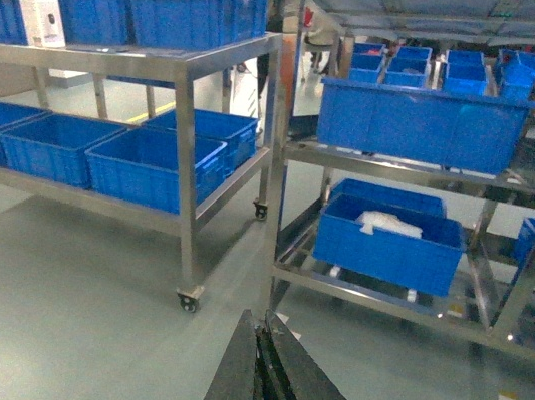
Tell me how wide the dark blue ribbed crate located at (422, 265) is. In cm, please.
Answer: 41.0 cm
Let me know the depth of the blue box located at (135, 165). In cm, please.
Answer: 136.2 cm
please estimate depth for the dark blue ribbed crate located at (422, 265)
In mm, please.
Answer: 1214 mm
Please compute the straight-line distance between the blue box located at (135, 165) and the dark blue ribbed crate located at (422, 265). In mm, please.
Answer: 959 mm
